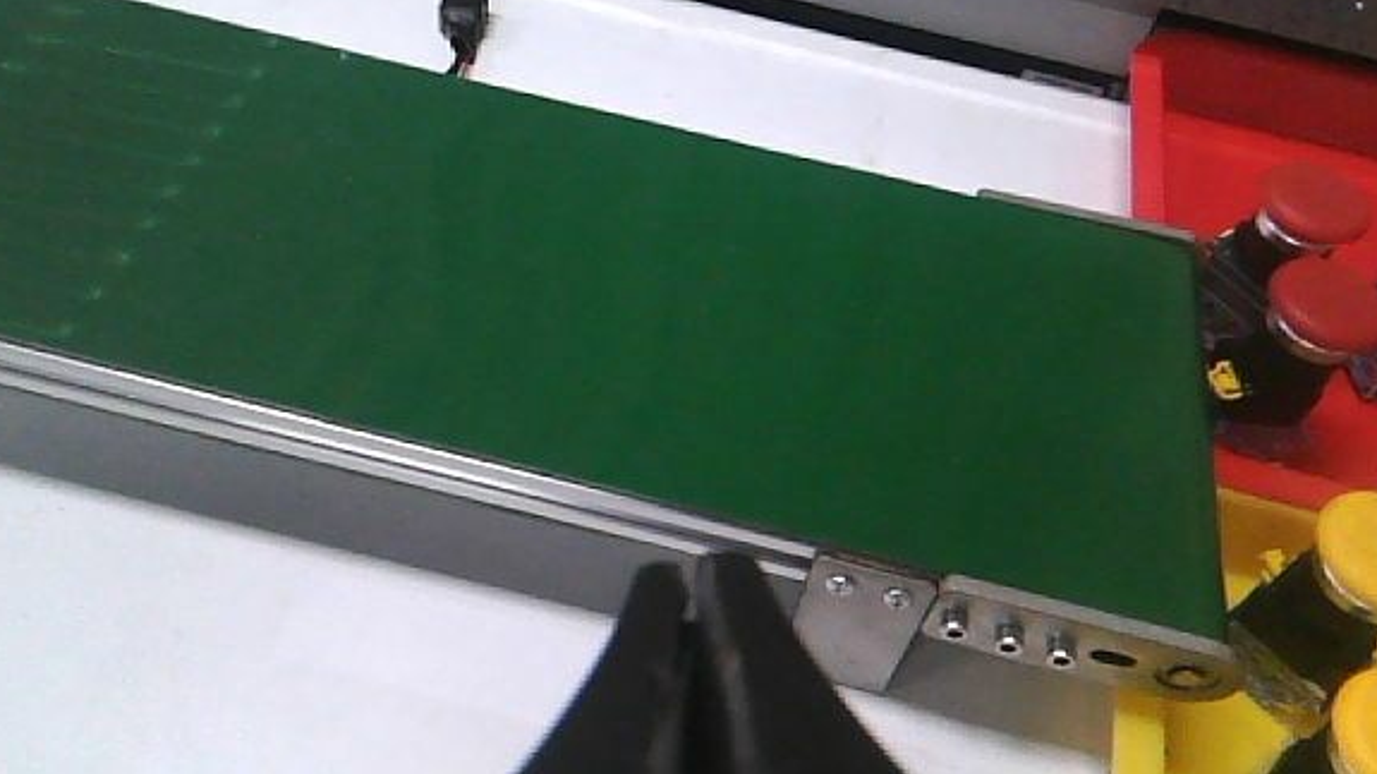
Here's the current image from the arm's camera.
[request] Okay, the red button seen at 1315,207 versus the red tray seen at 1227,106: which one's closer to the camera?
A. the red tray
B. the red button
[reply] B
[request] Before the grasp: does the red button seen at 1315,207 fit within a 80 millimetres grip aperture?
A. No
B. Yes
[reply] B
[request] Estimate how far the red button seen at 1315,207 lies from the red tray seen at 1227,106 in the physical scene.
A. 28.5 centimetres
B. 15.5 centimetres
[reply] B
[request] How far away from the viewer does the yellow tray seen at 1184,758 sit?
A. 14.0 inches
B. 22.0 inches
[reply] A
